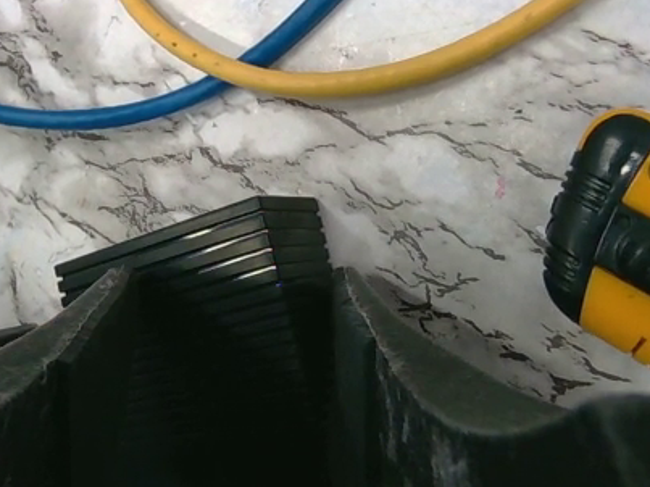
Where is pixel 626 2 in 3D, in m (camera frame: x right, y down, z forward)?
(0.062, -0.049, 0.132)

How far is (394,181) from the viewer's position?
6.01 inches

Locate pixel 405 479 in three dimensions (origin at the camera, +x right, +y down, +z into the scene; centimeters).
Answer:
(0.8, 2.5, 7.0)

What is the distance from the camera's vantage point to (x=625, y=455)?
35 mm

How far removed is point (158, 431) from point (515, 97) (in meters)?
0.112

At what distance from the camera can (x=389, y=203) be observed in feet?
0.503

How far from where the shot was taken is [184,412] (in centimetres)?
14.8

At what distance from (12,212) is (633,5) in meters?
0.191

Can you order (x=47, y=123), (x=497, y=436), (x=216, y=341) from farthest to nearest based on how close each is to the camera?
(x=47, y=123), (x=216, y=341), (x=497, y=436)

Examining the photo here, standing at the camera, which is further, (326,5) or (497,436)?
(326,5)

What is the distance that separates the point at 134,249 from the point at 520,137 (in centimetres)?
9.3

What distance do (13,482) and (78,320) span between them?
42mm

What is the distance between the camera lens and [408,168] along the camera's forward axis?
151mm

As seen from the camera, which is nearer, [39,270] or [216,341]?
[216,341]

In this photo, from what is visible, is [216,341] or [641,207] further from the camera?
[216,341]

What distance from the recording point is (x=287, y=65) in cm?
16.4

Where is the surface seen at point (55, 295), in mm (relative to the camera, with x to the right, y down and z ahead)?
(-88, 17, 199)

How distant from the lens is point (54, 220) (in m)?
0.200

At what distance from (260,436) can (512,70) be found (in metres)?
0.098

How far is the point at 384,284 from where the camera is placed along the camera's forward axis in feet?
0.505

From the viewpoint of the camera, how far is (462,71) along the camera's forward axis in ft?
0.478

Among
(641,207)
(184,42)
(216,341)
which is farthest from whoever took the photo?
(184,42)

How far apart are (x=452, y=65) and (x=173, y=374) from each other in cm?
9.6
